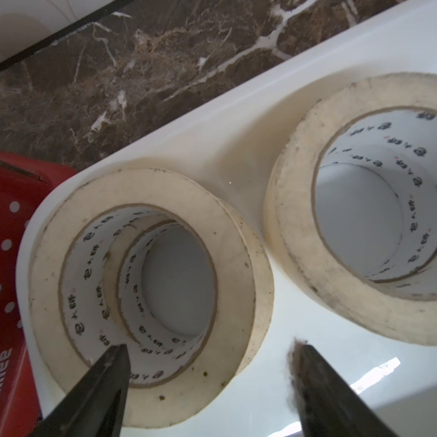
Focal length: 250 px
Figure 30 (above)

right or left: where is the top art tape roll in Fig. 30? Right.
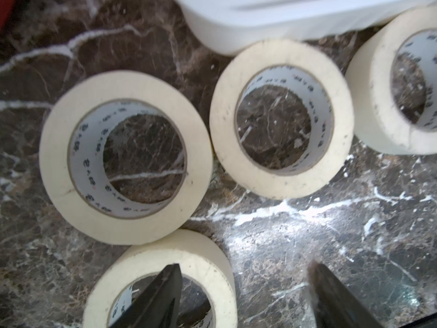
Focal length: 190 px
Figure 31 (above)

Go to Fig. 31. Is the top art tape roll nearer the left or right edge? Left.
